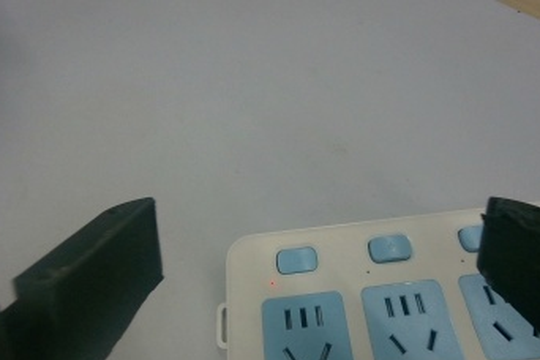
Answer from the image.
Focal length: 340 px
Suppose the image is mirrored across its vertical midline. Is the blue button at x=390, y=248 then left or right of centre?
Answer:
left
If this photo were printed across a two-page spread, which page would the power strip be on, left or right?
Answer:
right
